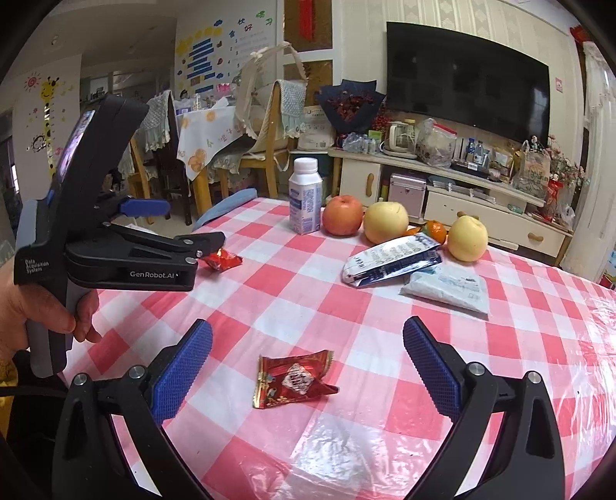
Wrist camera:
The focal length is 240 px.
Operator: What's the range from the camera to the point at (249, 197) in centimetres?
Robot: 59.5 cm
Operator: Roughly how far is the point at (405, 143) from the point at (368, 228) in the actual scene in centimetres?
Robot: 120.0 cm
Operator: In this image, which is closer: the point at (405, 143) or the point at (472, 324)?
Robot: the point at (472, 324)
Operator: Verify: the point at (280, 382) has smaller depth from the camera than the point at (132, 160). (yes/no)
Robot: yes
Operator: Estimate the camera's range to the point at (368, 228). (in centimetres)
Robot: 39.9 cm
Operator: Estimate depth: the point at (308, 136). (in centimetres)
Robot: 153.1 cm
